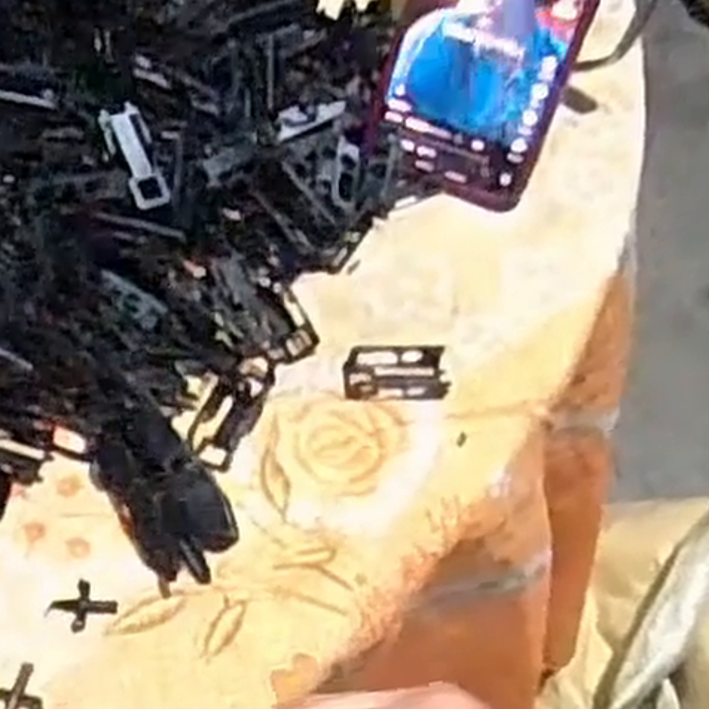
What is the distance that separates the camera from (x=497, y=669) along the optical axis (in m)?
0.541

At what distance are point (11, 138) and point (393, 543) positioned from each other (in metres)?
0.206

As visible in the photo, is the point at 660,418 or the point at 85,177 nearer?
the point at 85,177

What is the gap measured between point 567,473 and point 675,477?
73.2 centimetres

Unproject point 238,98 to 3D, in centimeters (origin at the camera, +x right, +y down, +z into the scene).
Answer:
(-4.9, -10.6, 49.1)

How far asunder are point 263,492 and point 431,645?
13.3 centimetres

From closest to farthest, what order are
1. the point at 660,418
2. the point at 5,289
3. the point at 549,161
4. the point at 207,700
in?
1. the point at 207,700
2. the point at 5,289
3. the point at 549,161
4. the point at 660,418

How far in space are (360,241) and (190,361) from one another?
104 mm

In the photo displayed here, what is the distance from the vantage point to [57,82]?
0.447m

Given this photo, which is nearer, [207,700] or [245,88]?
[207,700]

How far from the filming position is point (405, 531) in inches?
16.64

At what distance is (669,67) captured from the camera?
145.4 cm

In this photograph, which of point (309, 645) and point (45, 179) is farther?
point (45, 179)

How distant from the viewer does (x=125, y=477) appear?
41.2cm

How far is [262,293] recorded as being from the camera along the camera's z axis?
0.470 metres

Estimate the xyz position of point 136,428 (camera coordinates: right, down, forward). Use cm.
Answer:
(-7.8, 2.7, 41.5)

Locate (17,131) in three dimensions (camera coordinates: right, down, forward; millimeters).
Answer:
(-127, -84, 437)

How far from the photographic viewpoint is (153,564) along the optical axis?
40.3cm

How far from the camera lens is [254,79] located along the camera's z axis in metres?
0.503

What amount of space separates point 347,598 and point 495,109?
228 mm

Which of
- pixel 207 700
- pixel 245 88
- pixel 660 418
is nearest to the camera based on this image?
pixel 207 700

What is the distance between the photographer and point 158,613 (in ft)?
1.282

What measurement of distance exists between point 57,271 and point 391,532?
0.515 ft
